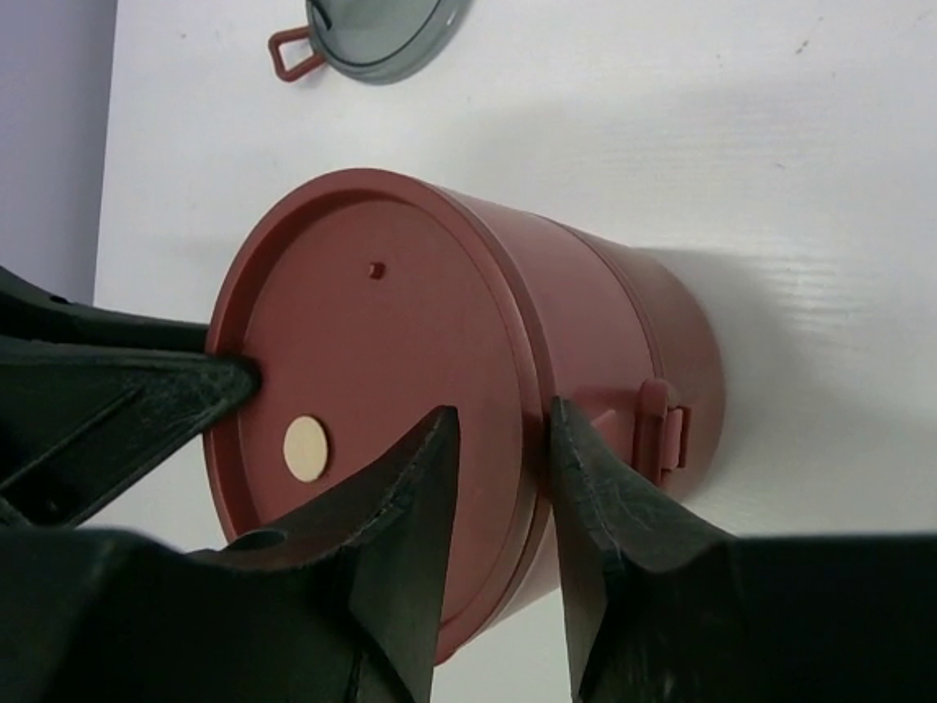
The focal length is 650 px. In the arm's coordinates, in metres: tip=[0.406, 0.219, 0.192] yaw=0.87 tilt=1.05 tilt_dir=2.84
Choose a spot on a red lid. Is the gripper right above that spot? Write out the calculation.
Red lid: pixel (372, 304)
Going straight down, the gripper lands at: (530, 415)
Error right in the picture: about -0.058 m
Error up in the picture: about 0.031 m
Picture right, in the arm's axes = (cos(yaw), sin(yaw)) = (cos(0.87), sin(0.87)) = (0.645, 0.764)
Picture up, in the arm's axes = (-sin(yaw), cos(yaw)) = (-0.764, 0.645)
Move = error right * picture right + error up * picture up = -0.058 * (0.645, 0.764) + 0.031 * (-0.764, 0.645) = (-0.061, -0.024) m
Goal = tip + move = (0.406, 0.219) + (-0.061, -0.024) = (0.345, 0.195) m
Length of the move = sqrt((-0.061)^2 + (-0.024)^2) = 0.066 m
Lined up (within 0.02 m)? 0.066 >= 0.02, so no
